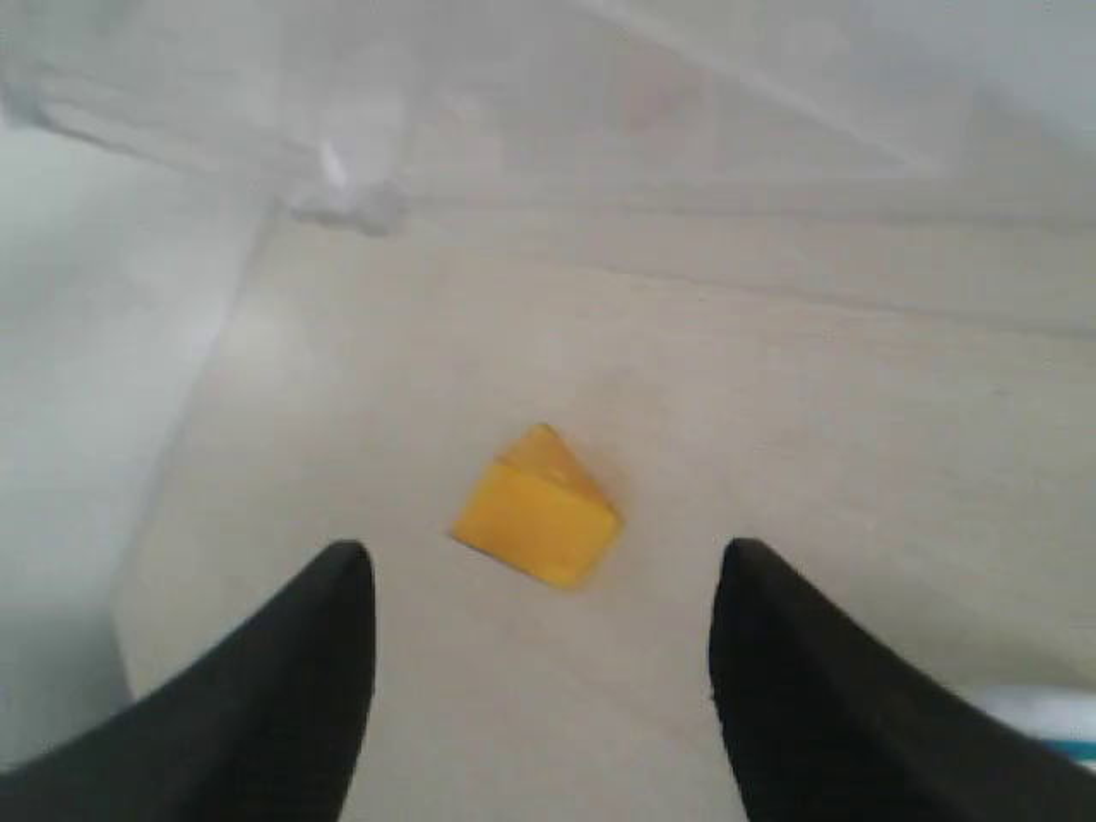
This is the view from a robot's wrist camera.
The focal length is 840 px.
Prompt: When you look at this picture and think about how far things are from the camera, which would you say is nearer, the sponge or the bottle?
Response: bottle

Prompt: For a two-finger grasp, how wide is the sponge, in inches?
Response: 2.0

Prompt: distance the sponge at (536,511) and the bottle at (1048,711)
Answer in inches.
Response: 6.0

